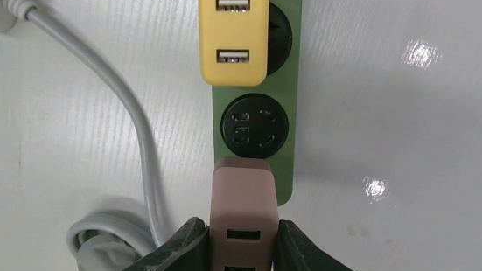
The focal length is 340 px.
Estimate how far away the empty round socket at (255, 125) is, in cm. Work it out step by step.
Actual size ≈ 3.7 cm
Edge pixels: (221, 121), (289, 129)
Apparent size = √((289 − 221)² + (129 − 121)²) = 68 px
Depth = focal length × actual size ÷ apparent size = 340 × 3.7 ÷ 68 = 18.5 cm
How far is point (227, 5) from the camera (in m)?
0.125
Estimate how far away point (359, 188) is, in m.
0.231
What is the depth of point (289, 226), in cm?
12.3
